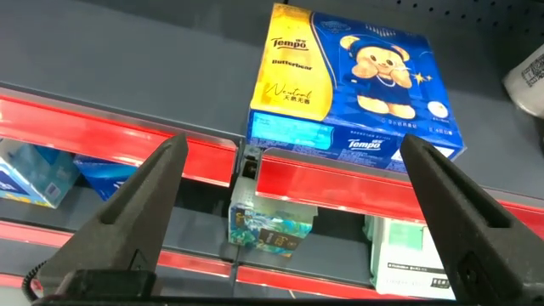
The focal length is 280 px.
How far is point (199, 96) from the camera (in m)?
0.251
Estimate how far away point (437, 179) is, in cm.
9.8
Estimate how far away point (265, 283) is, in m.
0.588
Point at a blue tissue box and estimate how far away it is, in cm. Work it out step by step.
Location: (348, 85)
Endpoints: (258, 73), (454, 116)
Size in pixels = sqrt((454 - 258)^2 + (116 - 73)^2) = 201 px
True size ≈ 15.5 cm
Depth = focal length * true size / size in pixels = 280 * 15.5 / 201 = 21.6 cm
